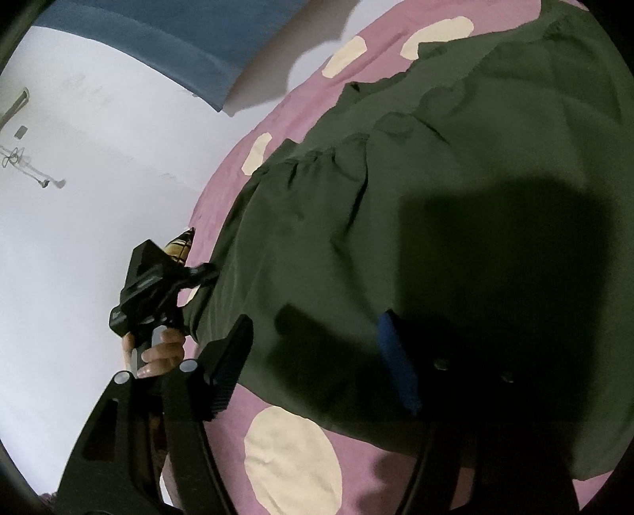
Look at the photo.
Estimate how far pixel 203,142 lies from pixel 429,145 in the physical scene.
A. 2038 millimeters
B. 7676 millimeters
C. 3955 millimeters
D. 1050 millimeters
D

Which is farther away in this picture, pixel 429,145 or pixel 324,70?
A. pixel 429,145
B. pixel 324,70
B

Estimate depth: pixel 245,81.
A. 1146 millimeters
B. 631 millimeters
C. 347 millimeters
B

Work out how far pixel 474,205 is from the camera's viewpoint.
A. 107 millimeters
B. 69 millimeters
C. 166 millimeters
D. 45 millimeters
A

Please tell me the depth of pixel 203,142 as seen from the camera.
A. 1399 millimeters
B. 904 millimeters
B

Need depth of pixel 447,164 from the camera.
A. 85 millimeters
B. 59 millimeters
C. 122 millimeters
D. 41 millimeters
C

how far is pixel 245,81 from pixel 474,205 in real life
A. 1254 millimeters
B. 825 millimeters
B

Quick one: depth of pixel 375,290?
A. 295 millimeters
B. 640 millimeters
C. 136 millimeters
C

